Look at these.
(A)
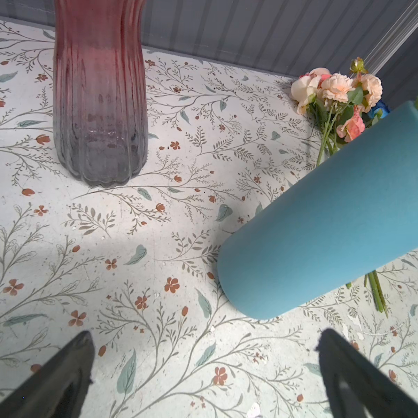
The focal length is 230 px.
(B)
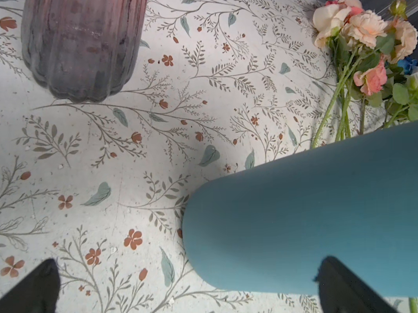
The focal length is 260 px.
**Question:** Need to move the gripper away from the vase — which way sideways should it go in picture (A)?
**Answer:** Right

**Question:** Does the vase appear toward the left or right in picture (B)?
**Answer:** Left

